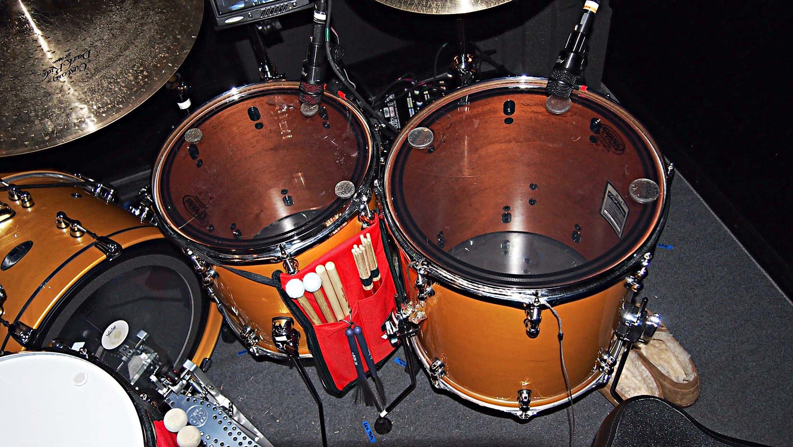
distance from camera to the drum stick at (x=330, y=292) = 1.40 meters.
